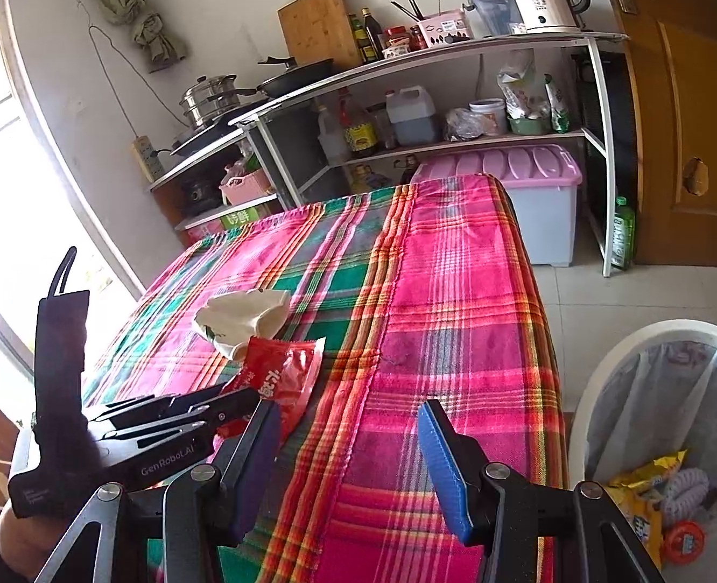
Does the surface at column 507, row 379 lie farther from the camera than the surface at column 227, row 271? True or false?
false
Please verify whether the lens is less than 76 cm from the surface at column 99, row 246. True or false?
false
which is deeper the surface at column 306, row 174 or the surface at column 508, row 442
the surface at column 306, row 174
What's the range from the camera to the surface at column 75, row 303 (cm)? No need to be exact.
11 cm
